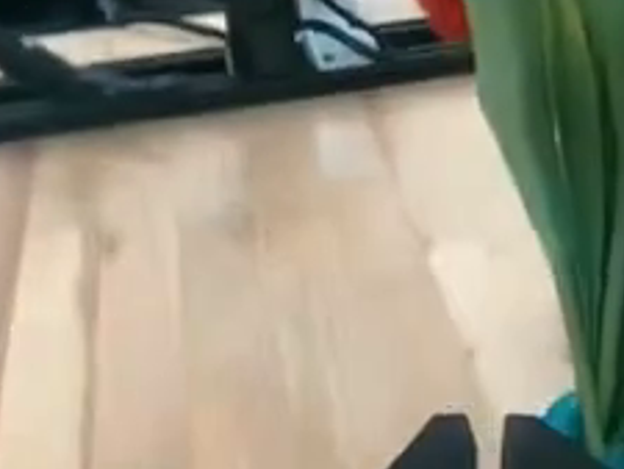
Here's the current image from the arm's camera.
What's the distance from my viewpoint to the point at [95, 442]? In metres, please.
0.432 m
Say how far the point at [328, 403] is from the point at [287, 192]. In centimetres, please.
19.3 cm
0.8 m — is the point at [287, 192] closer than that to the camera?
Yep
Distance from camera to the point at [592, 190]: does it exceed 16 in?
Nope
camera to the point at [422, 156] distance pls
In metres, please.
0.614 m
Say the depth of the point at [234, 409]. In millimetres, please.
441 mm
